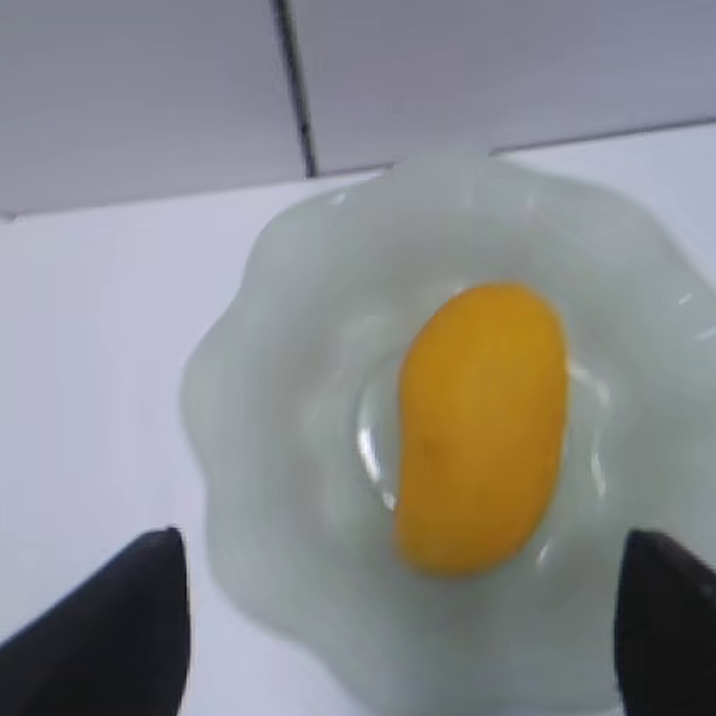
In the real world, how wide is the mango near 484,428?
61 millimeters
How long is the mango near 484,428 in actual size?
111 millimeters
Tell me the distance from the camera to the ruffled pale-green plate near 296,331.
329 millimeters
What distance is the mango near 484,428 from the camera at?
305 millimeters
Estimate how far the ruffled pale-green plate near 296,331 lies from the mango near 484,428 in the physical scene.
84 millimeters
